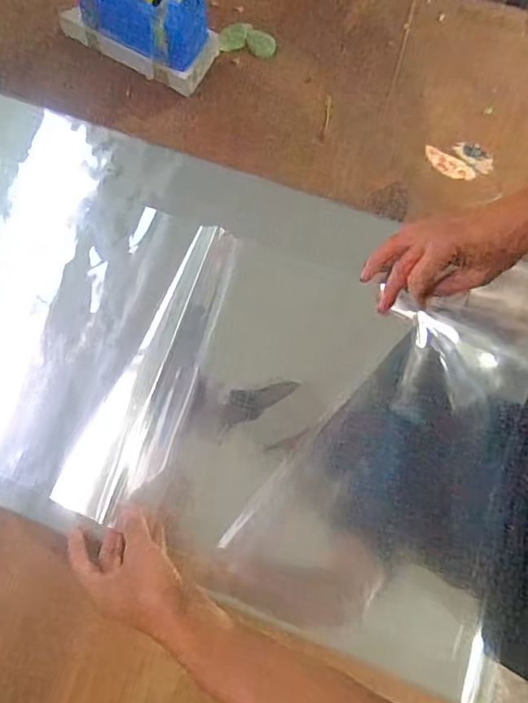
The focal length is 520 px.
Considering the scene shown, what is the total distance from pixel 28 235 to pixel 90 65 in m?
0.213

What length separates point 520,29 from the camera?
2.021 ft

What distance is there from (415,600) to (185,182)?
1.874ft

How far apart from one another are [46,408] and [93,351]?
2.95 inches

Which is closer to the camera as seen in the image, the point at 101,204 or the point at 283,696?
the point at 283,696

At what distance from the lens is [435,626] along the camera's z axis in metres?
0.672

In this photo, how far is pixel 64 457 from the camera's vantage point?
0.517 m

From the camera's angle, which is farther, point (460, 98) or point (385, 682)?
point (460, 98)

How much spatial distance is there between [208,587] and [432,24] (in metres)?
0.699

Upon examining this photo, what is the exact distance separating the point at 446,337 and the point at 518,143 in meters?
0.240

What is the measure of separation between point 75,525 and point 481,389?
0.420m

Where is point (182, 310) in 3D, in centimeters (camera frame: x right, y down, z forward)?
(-9.1, -4.6, 55.2)

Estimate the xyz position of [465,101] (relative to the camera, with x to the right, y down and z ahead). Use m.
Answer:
(0.225, -0.288, 0.604)

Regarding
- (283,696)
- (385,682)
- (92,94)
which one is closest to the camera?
(283,696)

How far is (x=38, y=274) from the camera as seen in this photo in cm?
53.4

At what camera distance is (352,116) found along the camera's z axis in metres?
0.594

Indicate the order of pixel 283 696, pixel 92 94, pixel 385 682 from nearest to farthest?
pixel 283 696
pixel 385 682
pixel 92 94

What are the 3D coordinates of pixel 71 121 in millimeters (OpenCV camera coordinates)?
(-223, -266, 555)

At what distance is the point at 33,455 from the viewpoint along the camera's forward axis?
0.511 meters

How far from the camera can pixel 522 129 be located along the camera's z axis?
0.601 m

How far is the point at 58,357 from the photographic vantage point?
20.61 inches

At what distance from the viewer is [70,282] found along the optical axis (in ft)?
1.758
